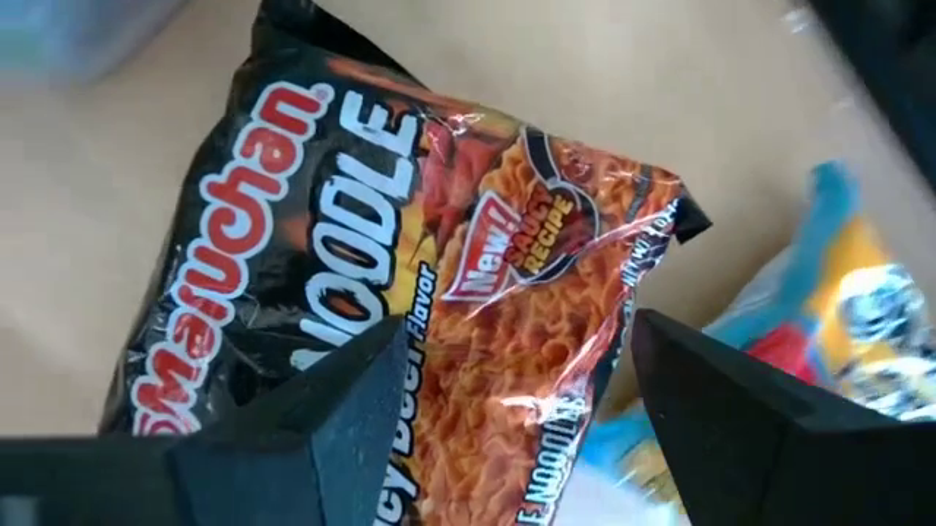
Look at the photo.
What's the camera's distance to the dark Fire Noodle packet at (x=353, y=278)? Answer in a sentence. The z-distance from the camera to the dark Fire Noodle packet at (x=353, y=278) is 3.6 inches.
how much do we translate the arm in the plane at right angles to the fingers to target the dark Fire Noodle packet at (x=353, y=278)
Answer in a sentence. Aligning the claw with the dark Fire Noodle packet at (x=353, y=278) in the tool frame takes 1.3 inches to the left and 0.8 inches up.
